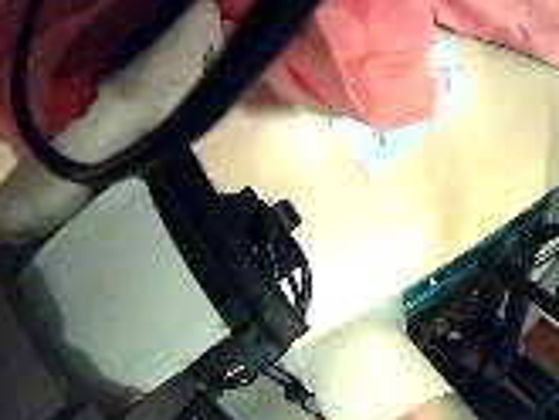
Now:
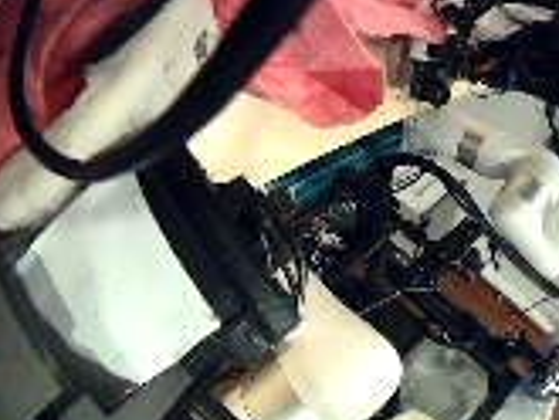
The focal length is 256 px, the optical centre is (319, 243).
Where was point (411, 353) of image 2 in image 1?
out of view
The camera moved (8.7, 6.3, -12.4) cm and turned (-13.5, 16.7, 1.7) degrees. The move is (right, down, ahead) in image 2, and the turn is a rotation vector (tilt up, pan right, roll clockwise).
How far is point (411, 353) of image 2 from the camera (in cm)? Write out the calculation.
In image 1: out of view, so can't triangulate
Depth by eye ≈ 70.8 cm
